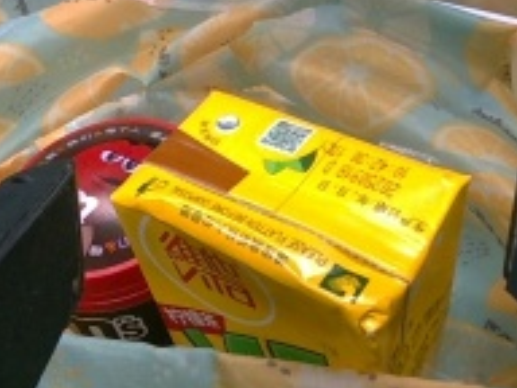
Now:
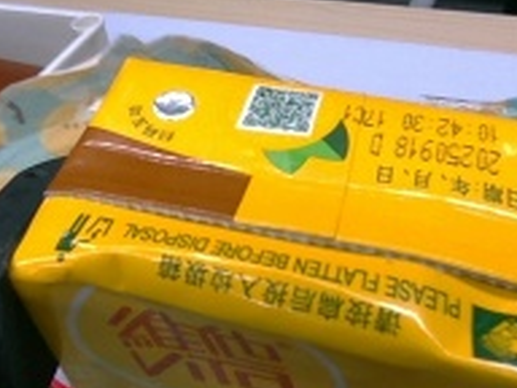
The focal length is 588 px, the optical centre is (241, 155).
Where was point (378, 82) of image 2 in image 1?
hidden
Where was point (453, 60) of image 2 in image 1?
out of view
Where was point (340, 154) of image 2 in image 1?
moved
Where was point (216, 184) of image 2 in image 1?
moved
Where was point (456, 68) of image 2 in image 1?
out of view
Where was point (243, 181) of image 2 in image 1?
moved
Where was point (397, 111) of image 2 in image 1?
moved
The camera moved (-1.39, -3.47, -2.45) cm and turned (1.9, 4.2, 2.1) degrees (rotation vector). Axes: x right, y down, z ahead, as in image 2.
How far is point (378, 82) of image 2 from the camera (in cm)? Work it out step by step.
Same point in image 1: hidden, so can't triangulate
Depth ≈ 40.2 cm
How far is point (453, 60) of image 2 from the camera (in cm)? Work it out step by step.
Same point in image 1: out of view, so can't triangulate
Depth ≈ 41.2 cm
